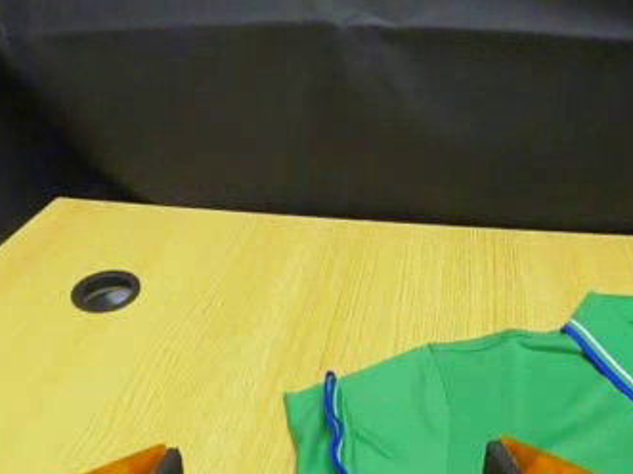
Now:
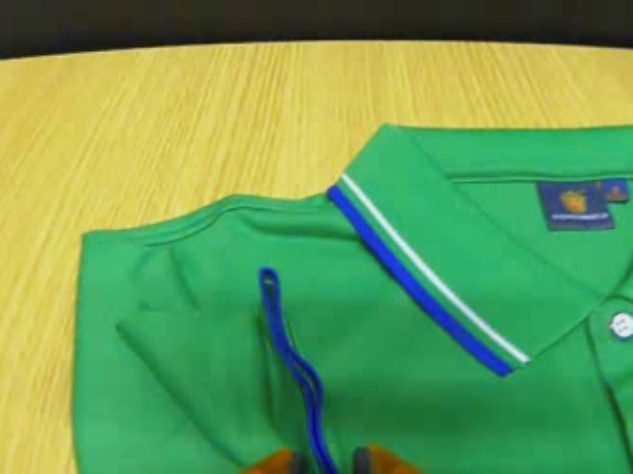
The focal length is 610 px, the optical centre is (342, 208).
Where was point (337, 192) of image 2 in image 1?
[569, 328]
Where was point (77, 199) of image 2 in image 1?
[409, 324]
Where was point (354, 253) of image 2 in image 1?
[579, 360]
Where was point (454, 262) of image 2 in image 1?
out of view
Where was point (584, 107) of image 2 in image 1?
out of view
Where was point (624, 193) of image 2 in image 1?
out of view
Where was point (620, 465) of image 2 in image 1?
out of view
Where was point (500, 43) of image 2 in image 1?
out of view
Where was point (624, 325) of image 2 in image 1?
out of view
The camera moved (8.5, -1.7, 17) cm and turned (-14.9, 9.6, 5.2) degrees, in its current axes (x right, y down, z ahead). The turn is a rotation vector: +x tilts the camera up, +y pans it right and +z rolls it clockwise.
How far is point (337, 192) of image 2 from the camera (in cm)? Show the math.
Same point in image 1: (569, 328)
Lens distortion: too large to triangulate
Depth by eye ~ 22.2 cm
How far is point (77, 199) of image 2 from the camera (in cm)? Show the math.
Same point in image 1: (409, 324)
Lens distortion: too large to triangulate
Depth by eye ~ 23.2 cm
